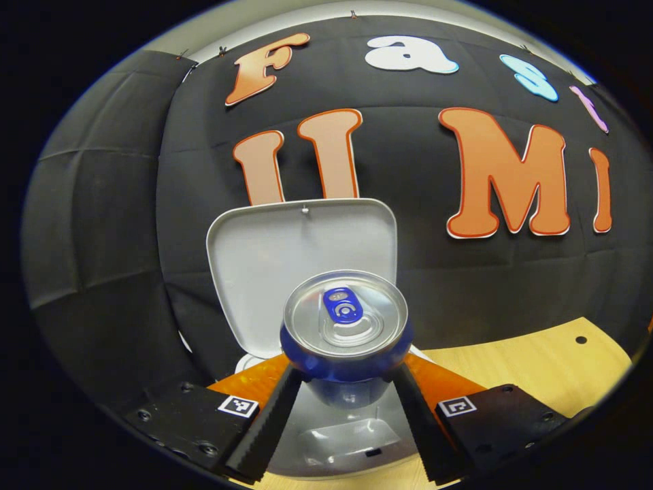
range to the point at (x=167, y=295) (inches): 22.4
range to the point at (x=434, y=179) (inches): 15.8
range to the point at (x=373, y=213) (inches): 9.6
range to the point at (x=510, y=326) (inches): 17.3
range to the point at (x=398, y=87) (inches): 14.6
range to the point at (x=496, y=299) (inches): 17.0
